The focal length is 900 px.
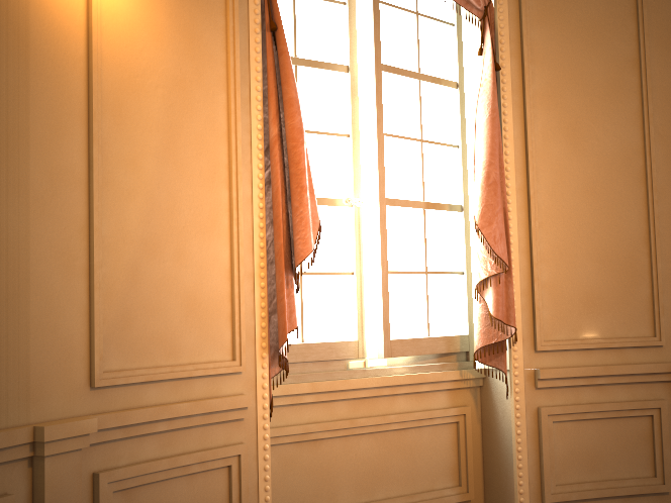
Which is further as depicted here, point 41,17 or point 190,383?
point 190,383

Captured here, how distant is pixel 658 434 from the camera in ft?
14.3

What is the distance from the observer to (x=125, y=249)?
3.00 metres

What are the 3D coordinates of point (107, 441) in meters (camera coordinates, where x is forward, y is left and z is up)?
(2.89, 0.73, -0.61)

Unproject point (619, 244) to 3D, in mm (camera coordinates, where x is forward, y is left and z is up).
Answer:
(4422, -1410, 33)

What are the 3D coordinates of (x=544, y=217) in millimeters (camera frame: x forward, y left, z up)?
(4325, -1011, 164)

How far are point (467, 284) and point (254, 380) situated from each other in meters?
1.41

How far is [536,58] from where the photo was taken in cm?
437

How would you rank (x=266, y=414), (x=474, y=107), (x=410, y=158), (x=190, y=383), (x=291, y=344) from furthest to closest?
1. (x=474, y=107)
2. (x=410, y=158)
3. (x=291, y=344)
4. (x=266, y=414)
5. (x=190, y=383)

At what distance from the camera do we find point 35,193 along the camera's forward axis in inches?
106

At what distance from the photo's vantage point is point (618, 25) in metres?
4.50

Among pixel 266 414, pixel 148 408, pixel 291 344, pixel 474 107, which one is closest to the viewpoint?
pixel 148 408

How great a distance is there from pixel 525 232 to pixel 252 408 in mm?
1655

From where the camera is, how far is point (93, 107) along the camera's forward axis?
2.88 meters

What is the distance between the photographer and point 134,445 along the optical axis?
9.79 ft

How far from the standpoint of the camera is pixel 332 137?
4.06 m

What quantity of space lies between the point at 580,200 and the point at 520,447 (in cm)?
123

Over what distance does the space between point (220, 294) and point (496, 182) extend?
4.91ft

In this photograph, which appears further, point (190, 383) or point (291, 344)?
point (291, 344)

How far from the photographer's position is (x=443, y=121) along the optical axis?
14.4ft

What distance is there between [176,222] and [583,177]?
218cm

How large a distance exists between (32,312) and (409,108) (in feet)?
7.16

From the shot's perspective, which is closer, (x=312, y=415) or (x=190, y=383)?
(x=190, y=383)
